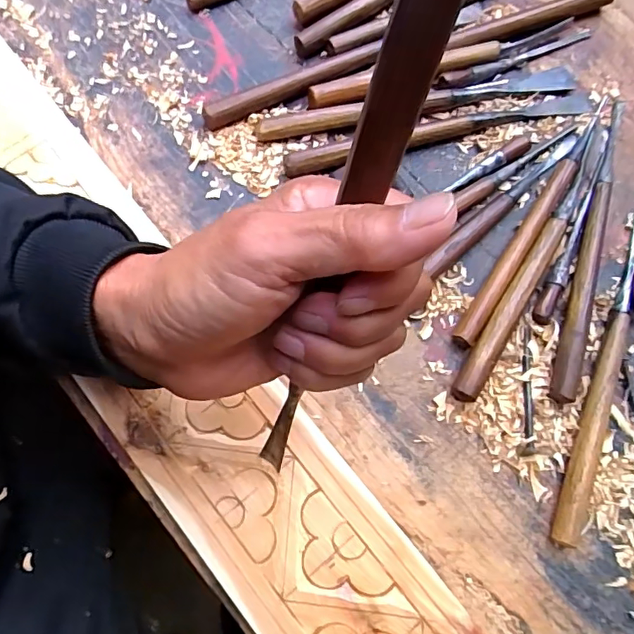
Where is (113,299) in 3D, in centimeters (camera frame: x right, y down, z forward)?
(-8.0, -0.7, 20.3)

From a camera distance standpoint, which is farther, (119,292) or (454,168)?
(454,168)

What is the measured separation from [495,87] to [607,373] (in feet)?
0.787

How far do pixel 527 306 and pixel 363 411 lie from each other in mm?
142

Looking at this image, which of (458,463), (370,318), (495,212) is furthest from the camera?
(495,212)

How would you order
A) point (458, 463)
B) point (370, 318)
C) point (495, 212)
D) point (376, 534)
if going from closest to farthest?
point (370, 318)
point (376, 534)
point (458, 463)
point (495, 212)

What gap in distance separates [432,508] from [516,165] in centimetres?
26.2

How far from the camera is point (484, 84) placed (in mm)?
419

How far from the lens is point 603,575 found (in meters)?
0.326

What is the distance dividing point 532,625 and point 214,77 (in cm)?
45.3

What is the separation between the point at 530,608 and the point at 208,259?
0.972ft

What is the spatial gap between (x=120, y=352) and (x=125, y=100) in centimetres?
28.2

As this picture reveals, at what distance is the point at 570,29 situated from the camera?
435 mm

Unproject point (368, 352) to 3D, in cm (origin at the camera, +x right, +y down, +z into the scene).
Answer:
(2.1, 1.4, 21.0)

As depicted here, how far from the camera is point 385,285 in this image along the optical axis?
0.182m

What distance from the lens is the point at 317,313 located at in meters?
0.199

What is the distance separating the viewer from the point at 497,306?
0.360 metres

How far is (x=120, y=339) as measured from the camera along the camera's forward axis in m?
0.208

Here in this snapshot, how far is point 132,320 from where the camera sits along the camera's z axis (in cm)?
19.9

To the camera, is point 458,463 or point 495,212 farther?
point 495,212

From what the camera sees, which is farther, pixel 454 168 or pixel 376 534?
pixel 454 168

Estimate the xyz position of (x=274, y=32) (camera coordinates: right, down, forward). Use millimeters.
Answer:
(-36, -242, 440)

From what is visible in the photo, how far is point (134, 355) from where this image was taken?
21.2cm
